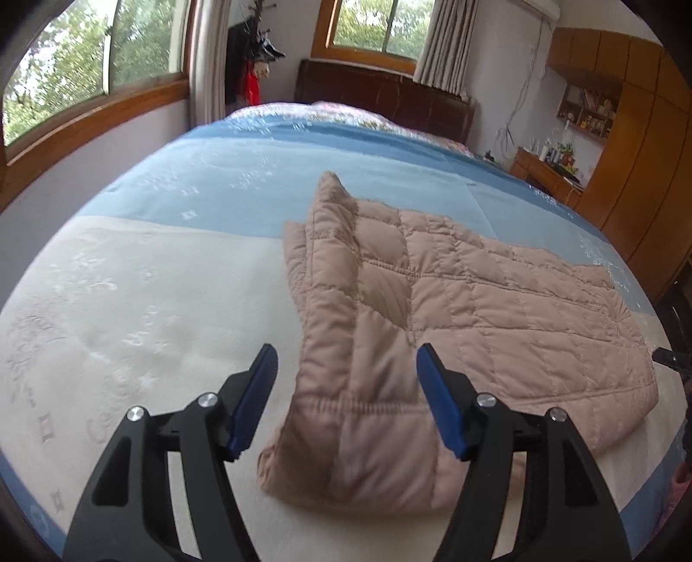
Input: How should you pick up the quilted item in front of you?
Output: Pinch a folded edge and lift gently.
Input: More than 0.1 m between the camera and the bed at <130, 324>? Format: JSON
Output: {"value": true}
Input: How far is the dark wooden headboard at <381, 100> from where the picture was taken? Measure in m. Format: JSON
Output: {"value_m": 2.19}
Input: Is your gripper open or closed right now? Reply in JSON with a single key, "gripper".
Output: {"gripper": "open"}
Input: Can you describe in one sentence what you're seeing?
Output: A folded, quilted pinkish-beige garment lies on a bed with a blue and white cover, in a bedroom with windows and wooden cupboards, with my two gripper fingers in the foreground.
